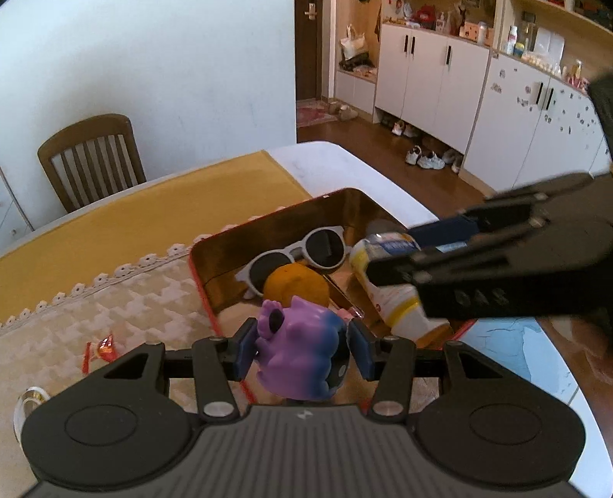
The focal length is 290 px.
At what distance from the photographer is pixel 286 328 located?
4.85 inches

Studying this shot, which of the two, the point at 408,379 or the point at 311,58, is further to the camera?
the point at 311,58

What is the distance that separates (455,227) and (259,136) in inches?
45.46

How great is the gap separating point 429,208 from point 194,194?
1.50 meters

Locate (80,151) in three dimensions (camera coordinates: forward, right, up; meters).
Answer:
(0.766, -0.823, 0.362)

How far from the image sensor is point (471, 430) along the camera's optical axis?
45mm

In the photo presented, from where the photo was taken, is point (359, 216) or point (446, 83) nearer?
point (359, 216)

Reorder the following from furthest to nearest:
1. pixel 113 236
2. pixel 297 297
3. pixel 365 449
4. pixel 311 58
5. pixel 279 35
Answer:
pixel 311 58, pixel 279 35, pixel 113 236, pixel 297 297, pixel 365 449

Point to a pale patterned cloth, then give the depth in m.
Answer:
(113, 307), 0.255 m

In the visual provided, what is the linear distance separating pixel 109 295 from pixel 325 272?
241 mm

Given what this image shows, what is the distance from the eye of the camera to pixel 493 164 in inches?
59.62

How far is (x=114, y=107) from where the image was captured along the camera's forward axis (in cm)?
76.9

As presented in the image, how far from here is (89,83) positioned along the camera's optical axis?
2.138 ft

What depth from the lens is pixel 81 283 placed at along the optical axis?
0.891 feet

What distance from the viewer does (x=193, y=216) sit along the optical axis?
1.162ft

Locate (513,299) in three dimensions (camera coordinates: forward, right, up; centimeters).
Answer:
(7.7, 6.9, -1.7)

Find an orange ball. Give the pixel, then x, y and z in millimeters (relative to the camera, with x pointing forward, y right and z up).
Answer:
(295,286), at (212, -8, -27)

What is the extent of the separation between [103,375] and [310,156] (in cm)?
45.0

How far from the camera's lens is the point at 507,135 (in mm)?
1339

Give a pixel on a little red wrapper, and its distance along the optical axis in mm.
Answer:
(102, 345), 202 mm
